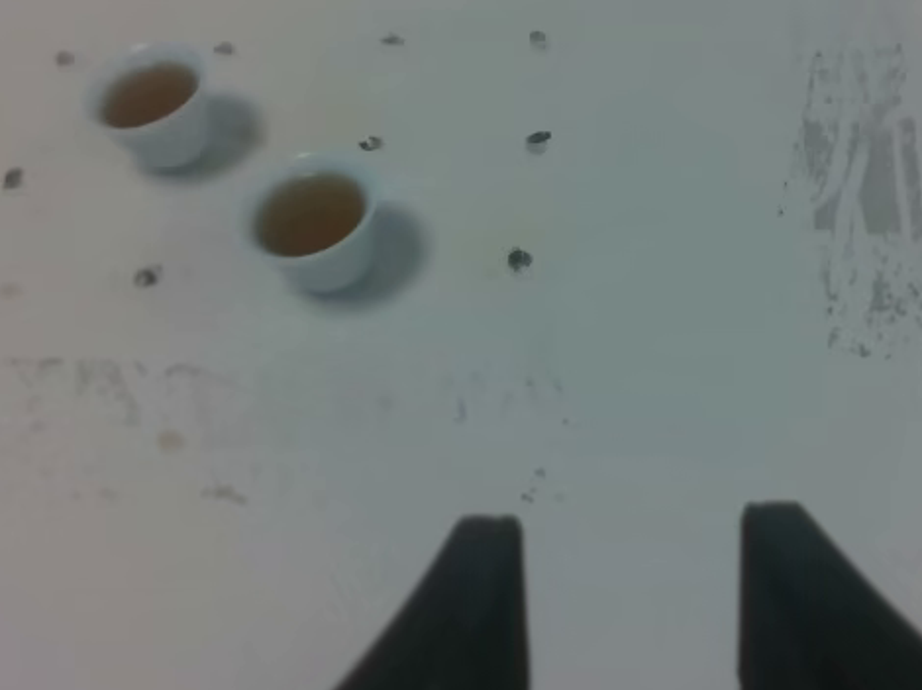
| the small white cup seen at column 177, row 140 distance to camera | 52 cm |
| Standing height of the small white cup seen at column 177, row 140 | 3 cm |
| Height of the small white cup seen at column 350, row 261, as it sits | 3 cm |
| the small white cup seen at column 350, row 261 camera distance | 46 cm |
